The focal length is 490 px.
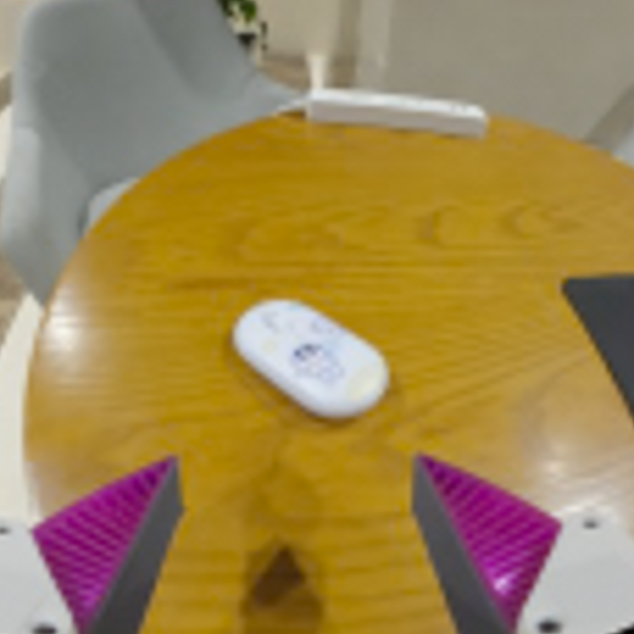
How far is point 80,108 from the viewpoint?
0.890 m

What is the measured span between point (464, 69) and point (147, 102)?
72.9cm

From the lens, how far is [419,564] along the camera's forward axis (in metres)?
0.225

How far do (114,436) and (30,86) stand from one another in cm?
90.2

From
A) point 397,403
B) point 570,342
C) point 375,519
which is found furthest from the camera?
point 570,342

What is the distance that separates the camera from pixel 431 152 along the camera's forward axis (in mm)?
540

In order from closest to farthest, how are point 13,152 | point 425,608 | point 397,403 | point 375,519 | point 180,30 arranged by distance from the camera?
1. point 425,608
2. point 375,519
3. point 397,403
4. point 13,152
5. point 180,30

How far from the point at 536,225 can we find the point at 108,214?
41.4 centimetres

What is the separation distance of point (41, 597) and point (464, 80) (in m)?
1.160

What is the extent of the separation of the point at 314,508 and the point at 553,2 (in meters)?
1.138

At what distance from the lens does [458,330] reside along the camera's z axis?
1.123ft

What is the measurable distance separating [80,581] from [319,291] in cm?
29.0

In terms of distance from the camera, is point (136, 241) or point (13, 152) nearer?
point (136, 241)

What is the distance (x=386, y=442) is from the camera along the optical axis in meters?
0.276

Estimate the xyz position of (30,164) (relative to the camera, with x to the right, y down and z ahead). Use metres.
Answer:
(-0.503, -0.262, 0.718)

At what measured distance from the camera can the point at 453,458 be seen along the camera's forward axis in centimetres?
27.0

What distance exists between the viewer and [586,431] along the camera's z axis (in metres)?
0.285

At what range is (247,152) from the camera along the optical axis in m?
0.504

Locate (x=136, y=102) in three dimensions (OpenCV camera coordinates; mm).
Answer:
(-407, -478, 968)

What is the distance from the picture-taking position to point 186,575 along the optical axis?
21.1cm

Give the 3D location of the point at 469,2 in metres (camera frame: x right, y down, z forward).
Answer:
(0.338, -0.668, 0.851)

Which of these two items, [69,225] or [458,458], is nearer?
[458,458]

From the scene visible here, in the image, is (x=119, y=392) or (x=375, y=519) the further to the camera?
(x=119, y=392)
